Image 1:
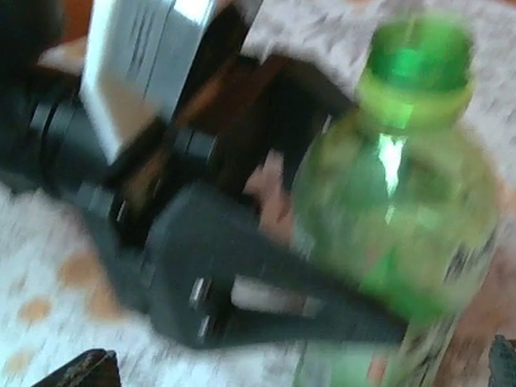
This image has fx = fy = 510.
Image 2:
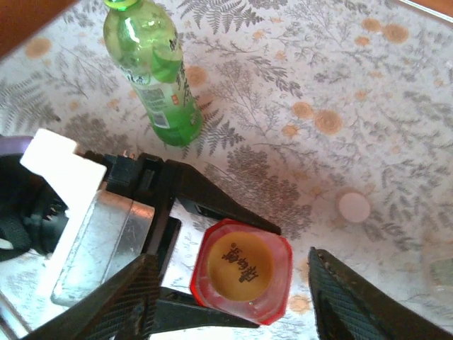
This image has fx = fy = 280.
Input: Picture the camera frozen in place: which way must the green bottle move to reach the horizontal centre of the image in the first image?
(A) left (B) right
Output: A
